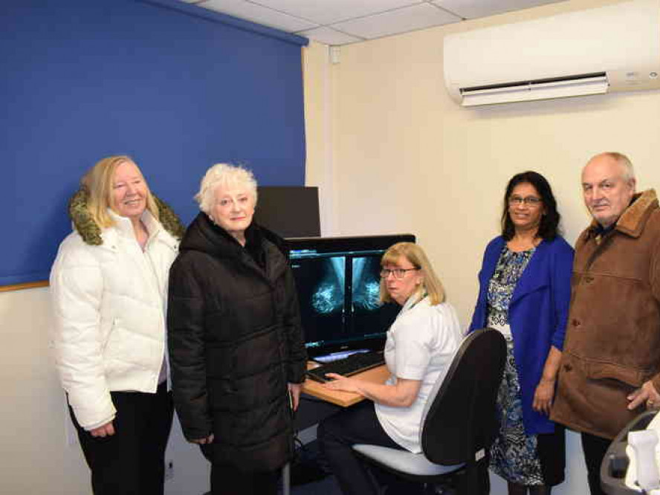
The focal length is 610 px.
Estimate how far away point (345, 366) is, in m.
2.488
